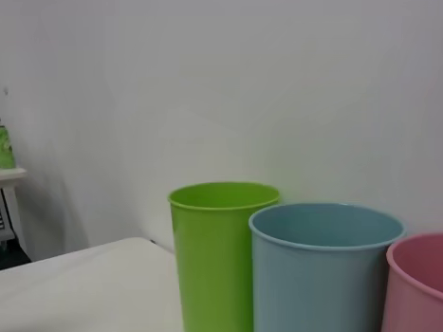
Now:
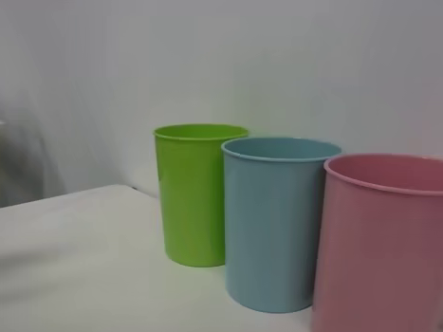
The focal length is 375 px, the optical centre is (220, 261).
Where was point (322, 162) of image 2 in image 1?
[383, 249]
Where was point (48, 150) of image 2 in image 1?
[69, 196]
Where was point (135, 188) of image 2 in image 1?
[153, 241]
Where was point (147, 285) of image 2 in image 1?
out of view
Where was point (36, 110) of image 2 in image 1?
[57, 157]
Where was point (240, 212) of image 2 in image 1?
[273, 304]
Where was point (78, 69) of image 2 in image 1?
[96, 118]
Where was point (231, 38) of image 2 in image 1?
[258, 88]
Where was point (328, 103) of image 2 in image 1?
[378, 164]
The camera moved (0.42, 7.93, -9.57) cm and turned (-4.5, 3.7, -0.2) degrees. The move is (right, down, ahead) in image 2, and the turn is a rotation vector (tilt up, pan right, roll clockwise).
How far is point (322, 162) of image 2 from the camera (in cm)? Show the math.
In image 1: (383, 249)
Lens distortion: small
Without the rotation = (383, 249) rotated by (4.5, -3.7, 0.2) degrees = (356, 221)
Parallax in y = 221 - 162 = 59 px
Pixels from centre = 221 - 261 = -40 px
Depth = (focal length * move down - pixels from centre * move ahead) / parallax = (375 * 7.93 - (-40) * (-9.57)) / 59 = (2973.75 - 382.8) / 59 = 2590.95 / 59 = 43.9 cm
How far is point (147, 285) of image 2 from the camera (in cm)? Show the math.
In image 1: out of view, so can't triangulate
Depth by eye ~ 60.6 cm
